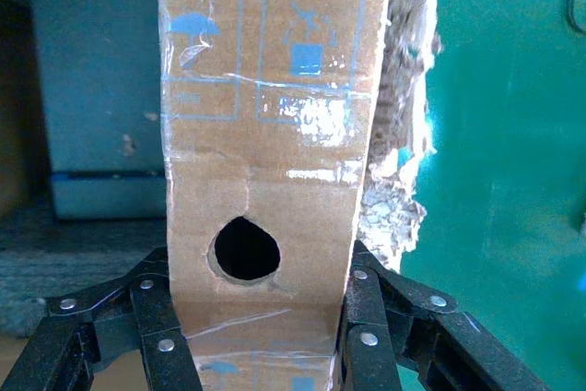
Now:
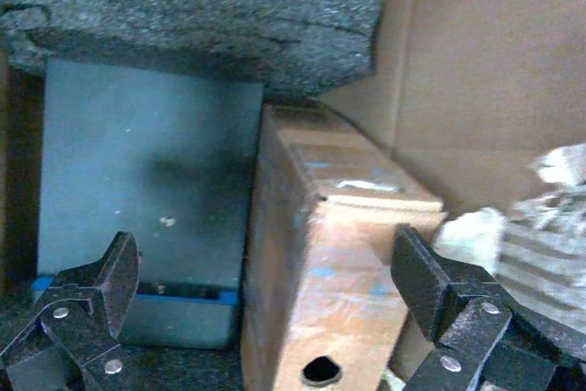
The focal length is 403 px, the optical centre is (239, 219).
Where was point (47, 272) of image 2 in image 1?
[60, 170]
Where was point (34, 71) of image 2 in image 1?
[24, 0]
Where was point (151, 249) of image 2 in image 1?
[140, 141]
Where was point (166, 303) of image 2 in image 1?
[158, 183]
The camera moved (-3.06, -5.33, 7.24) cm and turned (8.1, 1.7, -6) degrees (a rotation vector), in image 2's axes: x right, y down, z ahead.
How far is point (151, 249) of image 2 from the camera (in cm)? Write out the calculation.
Same point in image 1: (140, 141)
Lens distortion: small
Corrected for the turn = (140, 141) rotated by (-8.1, -1.7, 6) degrees = (135, 188)
Shift in y = 188 − 249 = -61 px
Pixels from centre = 188 − 219 = -31 px
Depth = (focal length × move down − pixels from centre × move ahead) / shift = (403 × (-5.33) − (-31) × 7.24) / (-61) = (-2147.99 − (-224.44)) / (-61) = -1923.55 / (-61) = 31.5 cm
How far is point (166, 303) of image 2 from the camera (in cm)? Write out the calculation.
Same point in image 1: (158, 183)
Lens distortion: small
Corrected for the turn = (158, 183) rotated by (-8.1, -1.7, 6) degrees = (147, 231)
Shift in y = 231 − 303 = -72 px
Pixels from centre = 231 − 219 = 12 px
Depth = (focal length × move down − pixels from centre × move ahead) / shift = (403 × (-5.33) − 12 × 7.24) / (-72) = (-2147.99 − 86.88) / (-72) = -2234.87 / (-72) = 31.0 cm
